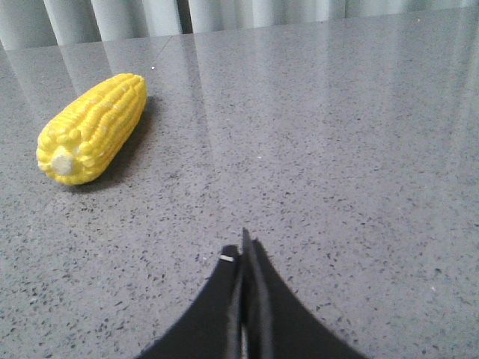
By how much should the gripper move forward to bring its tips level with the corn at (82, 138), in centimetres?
14.1cm
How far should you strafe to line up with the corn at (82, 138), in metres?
0.107m to the left
